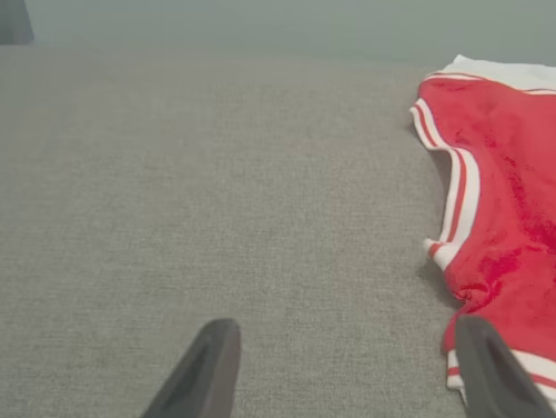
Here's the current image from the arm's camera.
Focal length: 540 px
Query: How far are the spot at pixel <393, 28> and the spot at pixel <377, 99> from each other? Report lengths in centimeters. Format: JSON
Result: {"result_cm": 40.1}
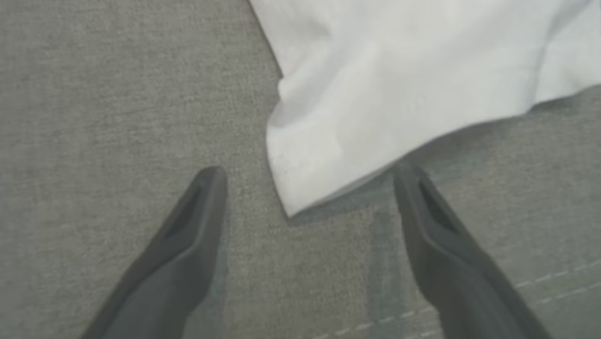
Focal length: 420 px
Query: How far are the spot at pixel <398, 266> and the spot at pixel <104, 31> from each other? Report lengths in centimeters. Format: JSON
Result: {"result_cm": 10.5}
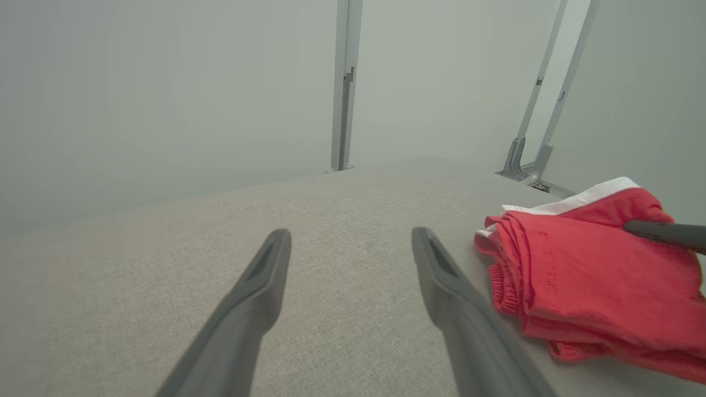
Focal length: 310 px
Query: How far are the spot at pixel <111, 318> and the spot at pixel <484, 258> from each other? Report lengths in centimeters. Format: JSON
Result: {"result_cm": 31.4}
